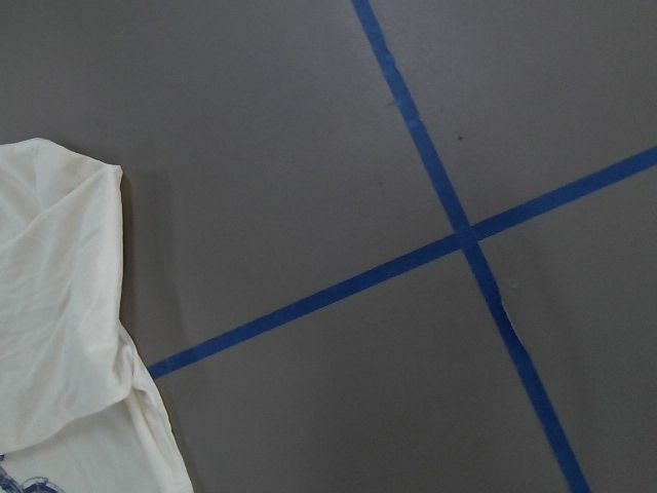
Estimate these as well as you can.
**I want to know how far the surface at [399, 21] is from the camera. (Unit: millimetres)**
About 305mm

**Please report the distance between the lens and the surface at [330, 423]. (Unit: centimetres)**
About 29cm

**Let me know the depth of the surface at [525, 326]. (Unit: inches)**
About 11in

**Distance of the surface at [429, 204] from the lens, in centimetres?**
About 29cm

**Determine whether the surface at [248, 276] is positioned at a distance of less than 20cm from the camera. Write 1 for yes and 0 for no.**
0

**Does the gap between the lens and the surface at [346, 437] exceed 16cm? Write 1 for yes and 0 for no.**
1

